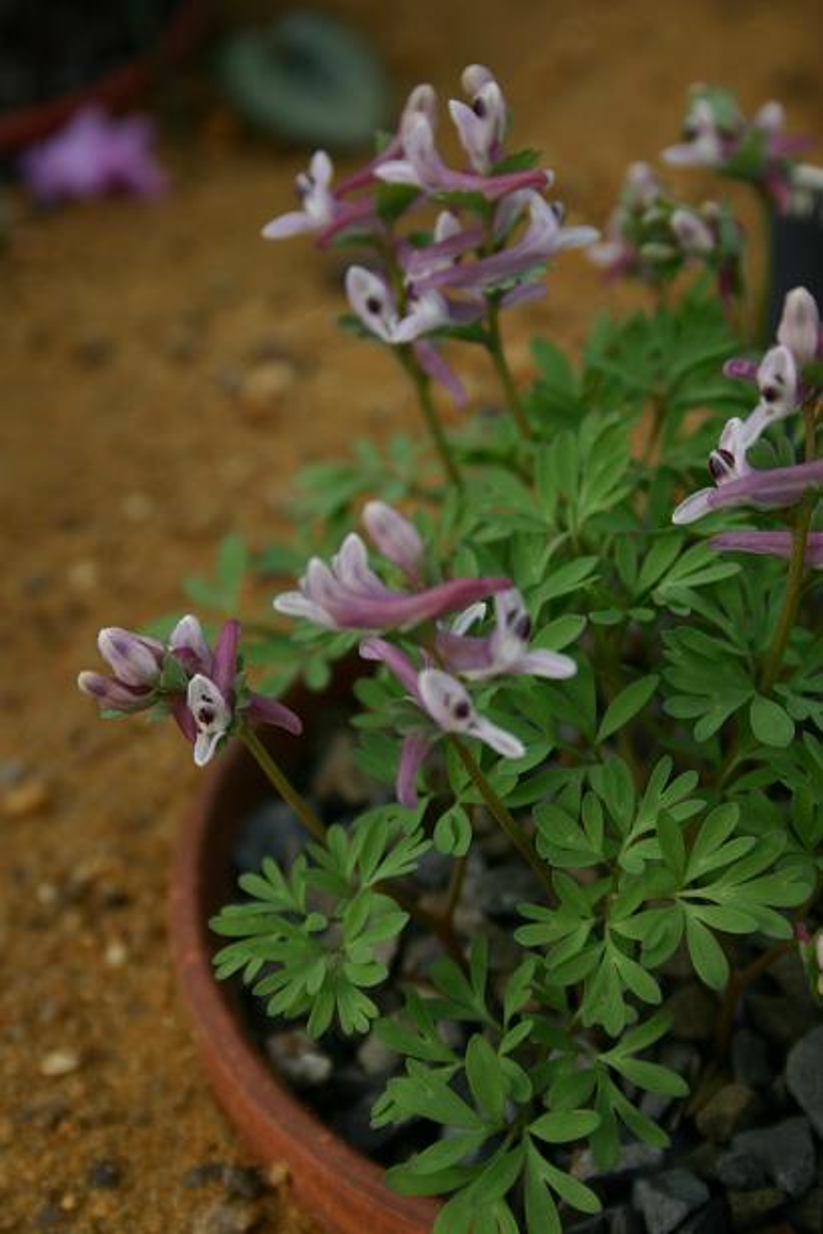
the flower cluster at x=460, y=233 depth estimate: 10.7 inches
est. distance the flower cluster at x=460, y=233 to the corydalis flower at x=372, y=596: 2.3 inches
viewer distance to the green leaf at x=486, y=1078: 9.8 inches
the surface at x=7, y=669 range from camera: 16.0 inches
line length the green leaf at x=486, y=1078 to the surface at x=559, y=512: 2.8 inches
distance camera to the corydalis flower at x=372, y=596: 9.2 inches
